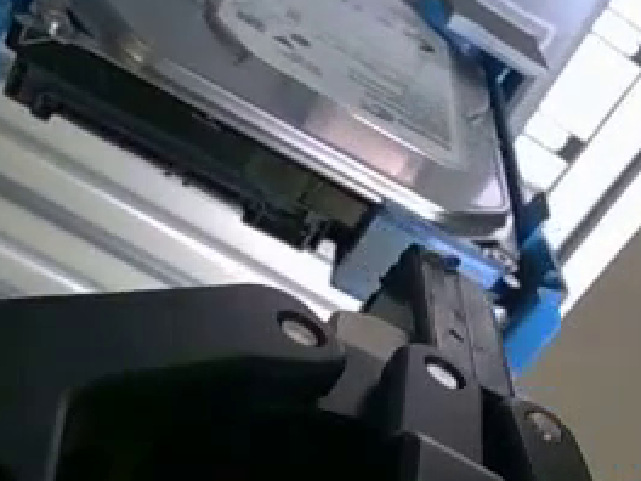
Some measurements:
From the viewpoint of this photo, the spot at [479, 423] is 11.4 cm away.
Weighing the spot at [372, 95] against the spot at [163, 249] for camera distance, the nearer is the spot at [372, 95].
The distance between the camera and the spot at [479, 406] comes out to 11.8 cm.
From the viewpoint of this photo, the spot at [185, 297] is 10.8 cm away.
